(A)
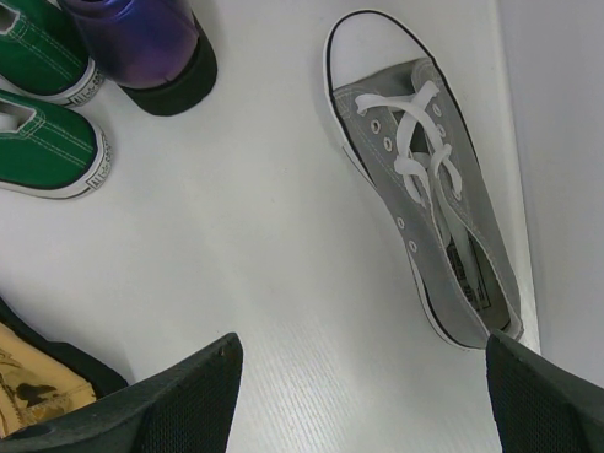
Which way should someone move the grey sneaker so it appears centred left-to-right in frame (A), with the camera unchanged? Left
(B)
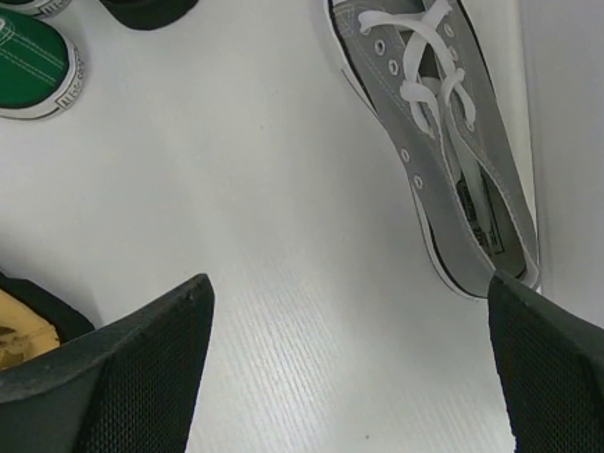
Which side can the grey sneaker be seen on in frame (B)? Right
